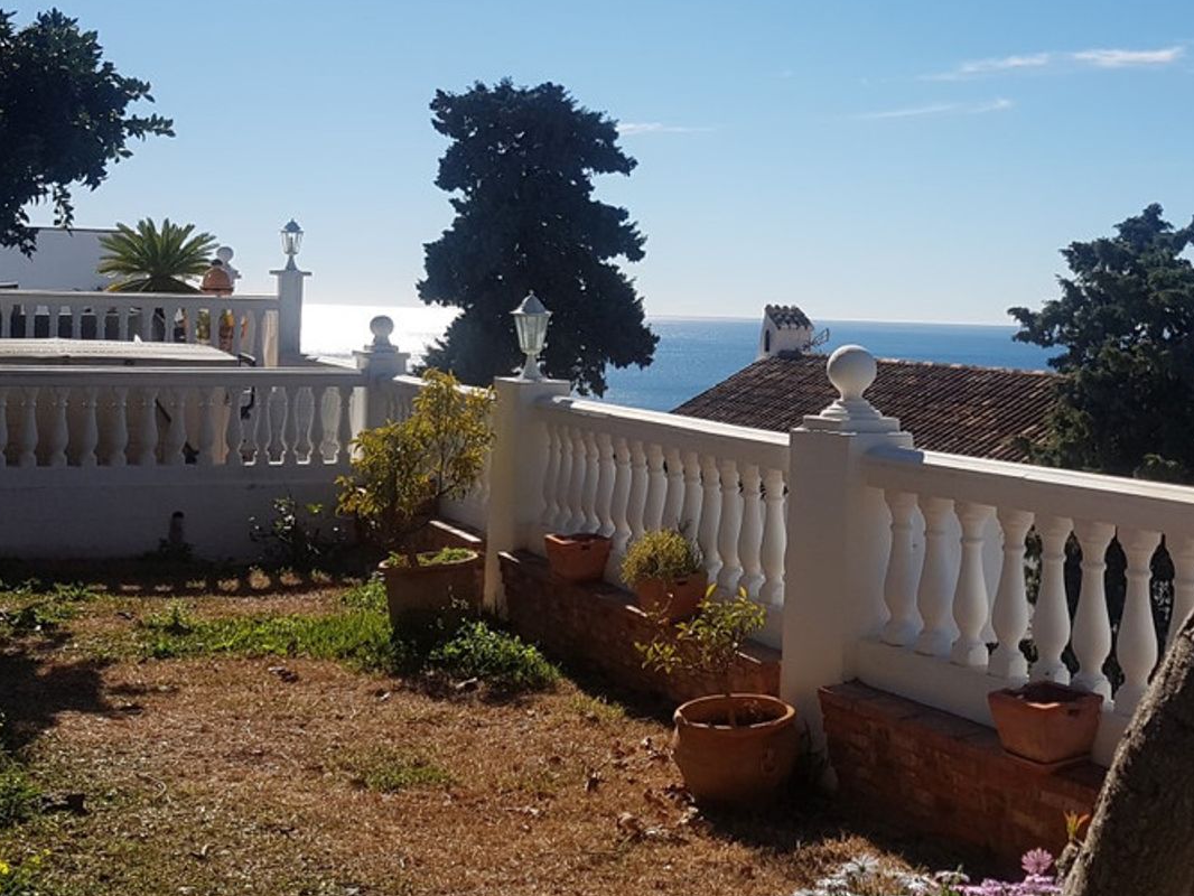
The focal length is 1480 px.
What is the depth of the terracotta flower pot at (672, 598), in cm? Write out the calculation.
Edge pixels: (635, 598), (710, 591)
Physical size ≈ 29.3 cm
Size in pixels = √((710 − 635)² + (598 − 591)²) = 75 px
Distance from the camera = focal length × physical size / size in pixels = 1480 × 29.3 / 75 = 578.2 cm
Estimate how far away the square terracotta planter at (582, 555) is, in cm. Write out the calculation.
Edge pixels: (544, 553), (611, 553)
Physical size ≈ 30.3 cm
Size in pixels = 611 − 544 = 67 px
Distance from the camera = focal length × physical size / size in pixels = 1480 × 30.3 / 67 = 669.3 cm
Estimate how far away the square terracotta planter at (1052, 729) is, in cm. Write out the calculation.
Edge pixels: (987, 703), (1103, 703)
Physical size ≈ 31.8 cm
Size in pixels = 1103 − 987 = 116 px
Distance from the camera = focal length × physical size / size in pixels = 1480 × 31.8 / 116 = 405.7 cm
